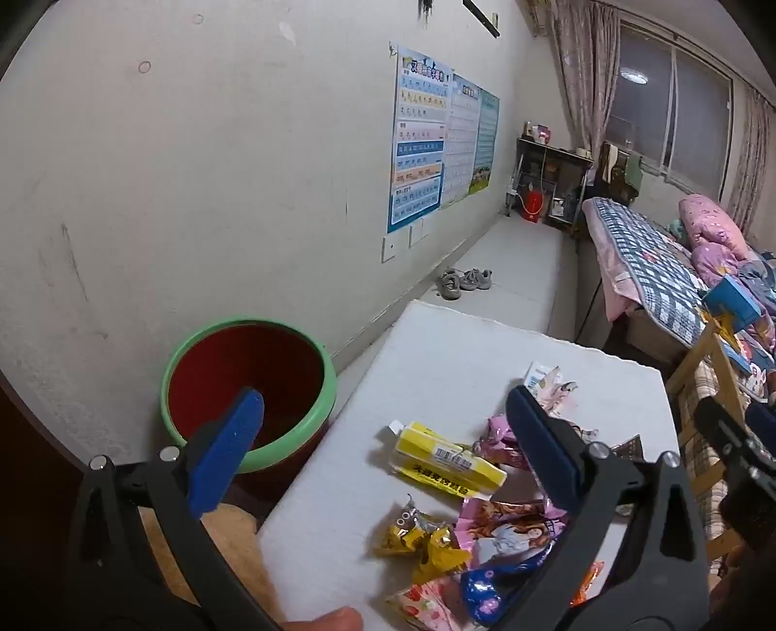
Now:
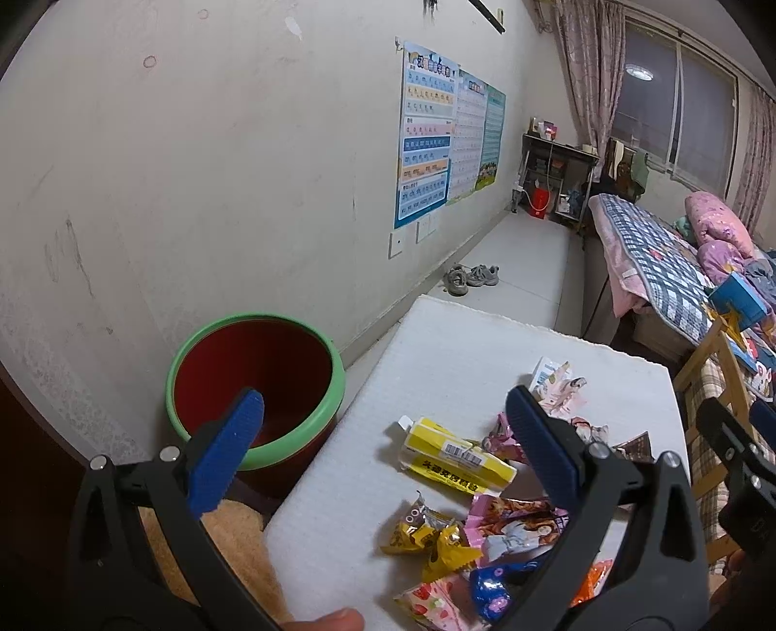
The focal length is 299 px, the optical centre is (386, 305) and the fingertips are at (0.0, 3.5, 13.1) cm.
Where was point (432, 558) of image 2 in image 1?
[422, 560]
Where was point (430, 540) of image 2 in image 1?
[421, 543]
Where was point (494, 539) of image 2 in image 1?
[485, 542]
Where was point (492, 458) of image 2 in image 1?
[481, 462]
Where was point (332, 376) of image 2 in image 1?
[324, 380]
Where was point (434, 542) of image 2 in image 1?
[425, 544]
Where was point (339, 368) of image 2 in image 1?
[331, 372]
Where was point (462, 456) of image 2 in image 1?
[453, 459]
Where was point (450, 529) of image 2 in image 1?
[440, 532]
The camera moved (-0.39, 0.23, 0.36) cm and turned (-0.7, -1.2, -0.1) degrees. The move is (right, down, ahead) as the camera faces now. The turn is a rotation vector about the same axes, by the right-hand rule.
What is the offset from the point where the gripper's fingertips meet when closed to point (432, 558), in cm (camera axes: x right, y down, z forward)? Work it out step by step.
In image 1: (422, 560)
Lens distortion: too large to triangulate
Depth ≈ 18.1 cm
Right of the camera ≈ 3.9 cm
Down from the camera ≈ 21.3 cm
From the fingertips = (right, down, depth) − fingertips = (3.9, 21.3, 18.1) − (0.0, 3.5, 13.1) = (3.9, 17.8, 5.0) cm
Is that point where the fingertips would close? no
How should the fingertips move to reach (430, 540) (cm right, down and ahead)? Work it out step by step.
In image 1: (421, 543)
Lens distortion: too large to triangulate
Depth ≈ 19.7 cm
Right of the camera ≈ 3.8 cm
Down from the camera ≈ 20.5 cm
From the fingertips = (right, down, depth) − fingertips = (3.8, 20.5, 19.7) − (0.0, 3.5, 13.1) = (3.8, 17.0, 6.6) cm
Is that point where the fingertips would close? no
